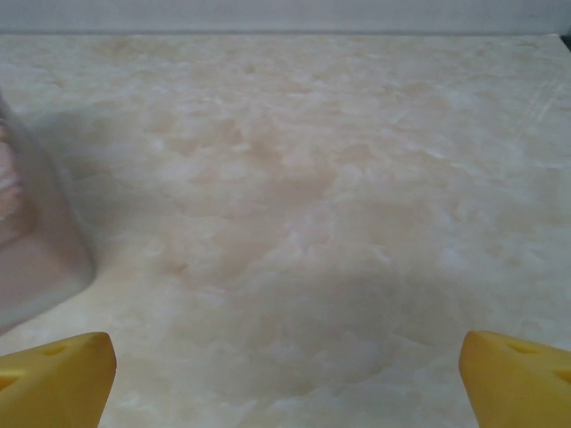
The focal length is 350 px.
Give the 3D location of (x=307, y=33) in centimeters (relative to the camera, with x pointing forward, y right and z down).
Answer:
(47.4, 2.9, -25.1)

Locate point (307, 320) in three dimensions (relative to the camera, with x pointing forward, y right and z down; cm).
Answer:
(22.8, 1.4, 6.7)

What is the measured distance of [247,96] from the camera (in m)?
0.38

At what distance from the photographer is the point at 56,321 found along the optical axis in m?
0.23

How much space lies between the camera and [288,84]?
38.6 centimetres

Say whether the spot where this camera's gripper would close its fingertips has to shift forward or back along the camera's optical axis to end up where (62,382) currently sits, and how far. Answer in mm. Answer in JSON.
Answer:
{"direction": "back", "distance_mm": 20}

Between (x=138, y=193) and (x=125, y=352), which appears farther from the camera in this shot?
(x=138, y=193)

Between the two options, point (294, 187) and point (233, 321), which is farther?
point (294, 187)

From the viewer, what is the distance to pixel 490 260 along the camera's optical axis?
248 millimetres

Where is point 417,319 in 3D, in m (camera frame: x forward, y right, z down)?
(0.225, 0.085, 0.066)

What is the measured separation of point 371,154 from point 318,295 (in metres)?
0.15

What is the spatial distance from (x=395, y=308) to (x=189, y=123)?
259 mm

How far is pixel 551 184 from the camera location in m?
0.29

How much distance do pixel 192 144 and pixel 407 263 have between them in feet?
0.72

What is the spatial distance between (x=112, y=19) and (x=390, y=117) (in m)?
0.42

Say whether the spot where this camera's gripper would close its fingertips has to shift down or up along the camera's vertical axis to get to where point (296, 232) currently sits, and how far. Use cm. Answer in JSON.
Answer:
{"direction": "up", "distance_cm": 2.4}

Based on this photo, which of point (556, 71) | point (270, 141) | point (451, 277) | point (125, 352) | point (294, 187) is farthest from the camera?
point (556, 71)

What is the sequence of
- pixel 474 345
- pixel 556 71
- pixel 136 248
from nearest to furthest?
pixel 474 345
pixel 136 248
pixel 556 71

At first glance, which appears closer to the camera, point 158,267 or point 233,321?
point 233,321

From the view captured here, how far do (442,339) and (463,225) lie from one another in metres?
0.09

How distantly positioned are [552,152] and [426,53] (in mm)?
187

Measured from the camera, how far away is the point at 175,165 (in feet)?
1.04

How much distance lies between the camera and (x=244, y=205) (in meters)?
0.29

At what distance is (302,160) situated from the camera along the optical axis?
315 millimetres

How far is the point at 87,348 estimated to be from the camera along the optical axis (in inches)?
3.24

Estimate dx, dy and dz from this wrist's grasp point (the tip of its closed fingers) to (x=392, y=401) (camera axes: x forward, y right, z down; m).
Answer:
(0.104, 0.060, 0.069)

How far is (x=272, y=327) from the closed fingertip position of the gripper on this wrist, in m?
0.14
